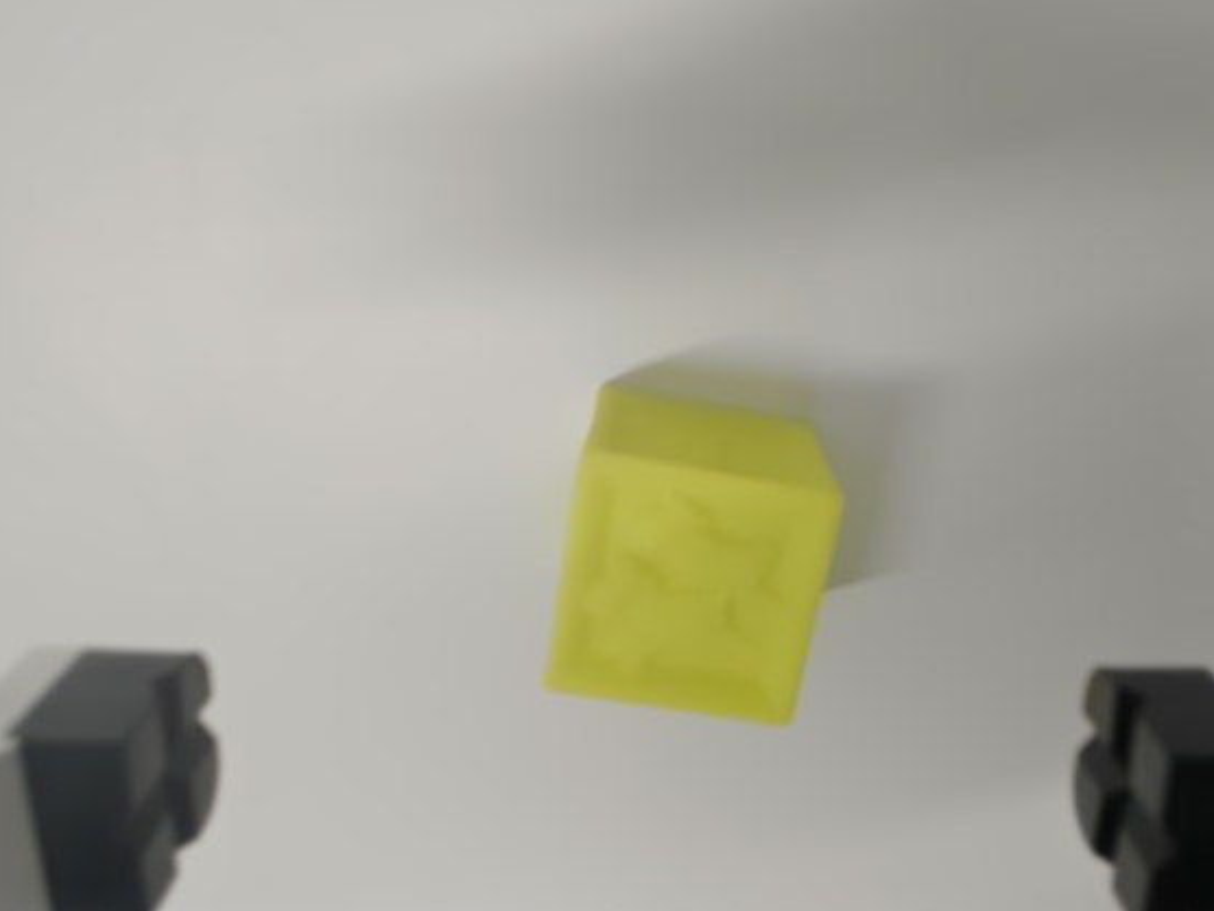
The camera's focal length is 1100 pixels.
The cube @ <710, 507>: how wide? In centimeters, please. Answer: 5.3 centimeters
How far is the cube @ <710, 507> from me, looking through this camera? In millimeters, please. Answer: 225 millimeters
